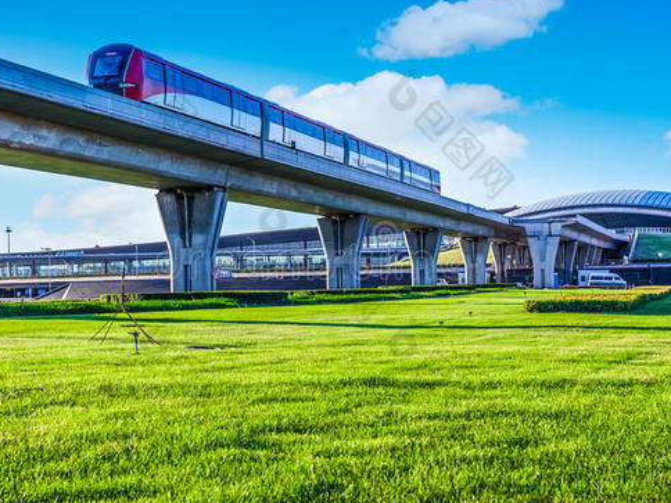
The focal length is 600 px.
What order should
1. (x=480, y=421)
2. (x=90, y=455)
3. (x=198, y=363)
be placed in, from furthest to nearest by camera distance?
(x=198, y=363)
(x=480, y=421)
(x=90, y=455)

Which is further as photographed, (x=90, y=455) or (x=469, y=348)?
(x=469, y=348)

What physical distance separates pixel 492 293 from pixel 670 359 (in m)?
48.3

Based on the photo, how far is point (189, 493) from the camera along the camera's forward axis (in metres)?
3.98

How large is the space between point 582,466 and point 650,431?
132 centimetres

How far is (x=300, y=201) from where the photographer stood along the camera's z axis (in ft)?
154

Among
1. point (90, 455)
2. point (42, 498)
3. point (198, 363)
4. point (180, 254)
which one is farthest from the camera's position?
point (180, 254)

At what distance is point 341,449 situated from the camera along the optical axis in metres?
4.90

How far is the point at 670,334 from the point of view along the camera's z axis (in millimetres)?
15614

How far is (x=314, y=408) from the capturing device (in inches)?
250

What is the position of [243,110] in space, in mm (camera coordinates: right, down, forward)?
(-5668, -8684, 36731)

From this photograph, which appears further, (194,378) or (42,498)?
(194,378)

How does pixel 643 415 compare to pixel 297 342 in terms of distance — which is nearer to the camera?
pixel 643 415

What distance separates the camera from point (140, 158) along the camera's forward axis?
110ft

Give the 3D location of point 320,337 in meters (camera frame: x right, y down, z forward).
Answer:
(-0.38, 2.22, 15.54)

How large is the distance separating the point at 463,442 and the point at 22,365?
7.55 meters

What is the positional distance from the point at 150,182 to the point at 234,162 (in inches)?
215

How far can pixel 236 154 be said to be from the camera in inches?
1432

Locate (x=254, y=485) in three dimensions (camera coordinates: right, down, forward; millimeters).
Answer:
(-560, 1615, 4133)

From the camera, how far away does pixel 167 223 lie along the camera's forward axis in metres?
39.4

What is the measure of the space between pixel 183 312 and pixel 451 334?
1750cm

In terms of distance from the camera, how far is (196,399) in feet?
22.2

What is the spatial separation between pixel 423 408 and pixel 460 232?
72319 mm
